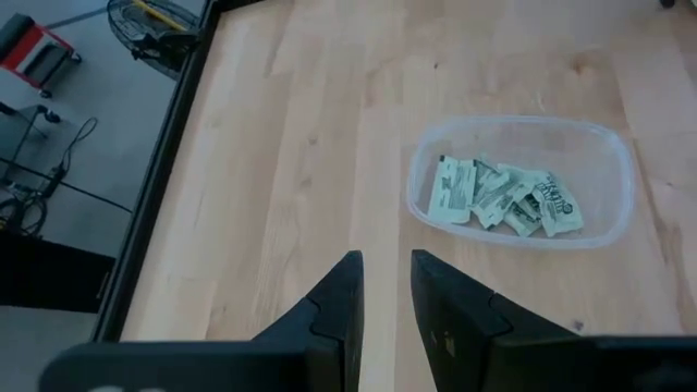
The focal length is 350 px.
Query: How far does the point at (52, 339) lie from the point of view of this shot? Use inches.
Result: Somewhere near 63.8 inches.
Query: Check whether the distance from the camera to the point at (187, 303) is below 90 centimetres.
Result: Yes
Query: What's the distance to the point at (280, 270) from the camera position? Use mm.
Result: 335 millimetres, roughly.
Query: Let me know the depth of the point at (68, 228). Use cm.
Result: The point at (68, 228) sits about 187.8 centimetres away.
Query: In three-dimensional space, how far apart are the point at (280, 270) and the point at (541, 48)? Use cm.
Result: 32.6 centimetres
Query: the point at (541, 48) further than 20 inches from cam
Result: No
